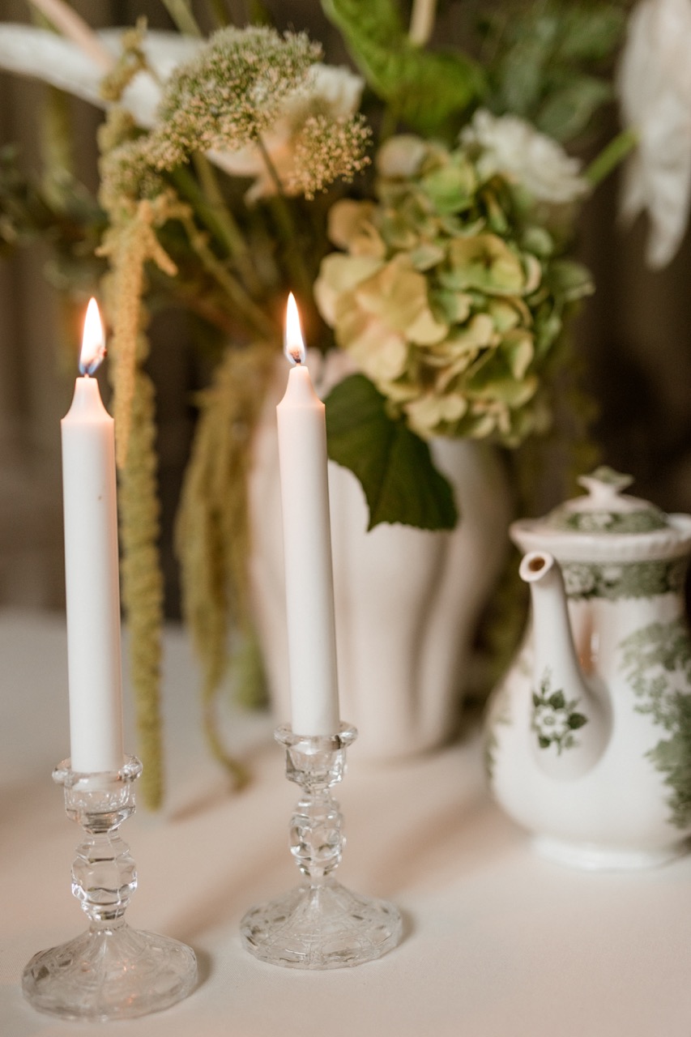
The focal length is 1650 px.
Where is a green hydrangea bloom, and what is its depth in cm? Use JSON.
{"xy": [450, 292], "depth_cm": 82.0}
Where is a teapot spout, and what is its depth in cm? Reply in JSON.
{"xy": [560, 681], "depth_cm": 75.0}
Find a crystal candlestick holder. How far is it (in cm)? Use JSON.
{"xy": [104, 899], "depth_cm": 67.7}
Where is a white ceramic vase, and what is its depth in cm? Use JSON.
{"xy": [386, 593], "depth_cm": 90.1}
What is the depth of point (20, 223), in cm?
88.9
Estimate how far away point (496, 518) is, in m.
0.93
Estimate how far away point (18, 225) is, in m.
0.89
